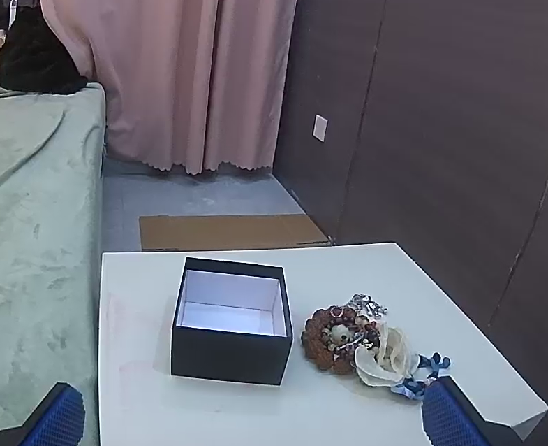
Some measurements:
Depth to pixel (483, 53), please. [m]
0.877 m
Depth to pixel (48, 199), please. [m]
0.660 m
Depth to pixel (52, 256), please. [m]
0.513 m
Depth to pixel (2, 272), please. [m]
0.458 m
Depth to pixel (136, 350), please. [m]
0.390 m
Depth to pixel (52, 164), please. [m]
0.800 m
